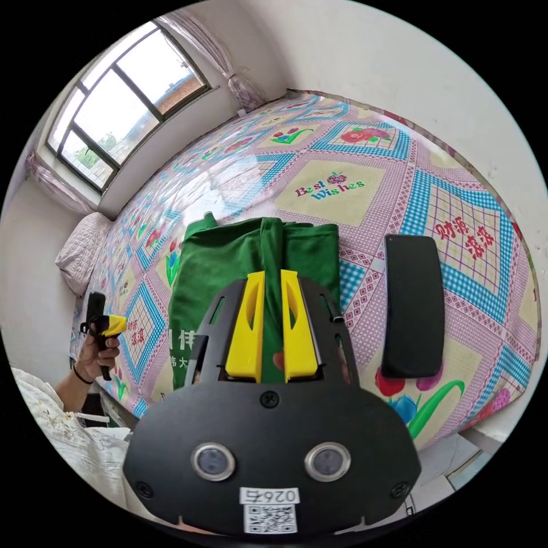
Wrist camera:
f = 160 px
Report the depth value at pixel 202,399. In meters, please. Maybe 0.043 meters.
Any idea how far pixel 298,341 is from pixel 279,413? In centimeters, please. About 3.5 centimeters.
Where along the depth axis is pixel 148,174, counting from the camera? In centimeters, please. About 138.9 centimeters from the camera.
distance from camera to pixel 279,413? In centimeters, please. About 4.1 centimeters.
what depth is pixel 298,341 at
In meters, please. About 0.072 meters.
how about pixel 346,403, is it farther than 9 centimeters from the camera no
